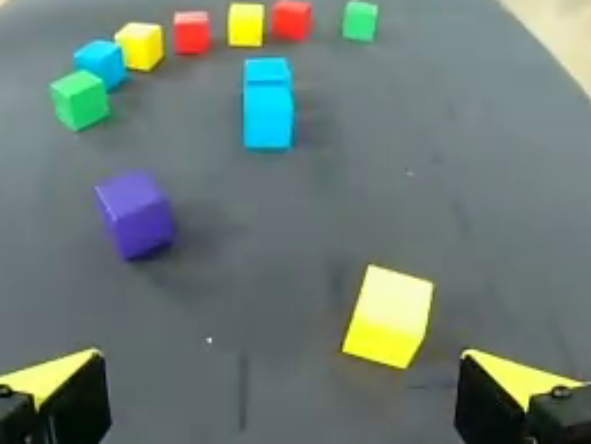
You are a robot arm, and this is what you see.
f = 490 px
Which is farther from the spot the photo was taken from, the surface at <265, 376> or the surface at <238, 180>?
In terms of distance to the camera, between the surface at <265, 376> and the surface at <238, 180> the larger belongs to the surface at <238, 180>.
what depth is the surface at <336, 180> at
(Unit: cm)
In this image, the depth of the surface at <336, 180> is roughly 29.9 cm.
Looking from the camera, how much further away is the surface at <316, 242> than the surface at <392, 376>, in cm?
Behind the surface at <392, 376>, at a greater camera distance, sits the surface at <316, 242>, by 5.4 cm.
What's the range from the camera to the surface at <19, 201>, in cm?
Relative to the camera, the surface at <19, 201> sits at a depth of 26.2 cm.
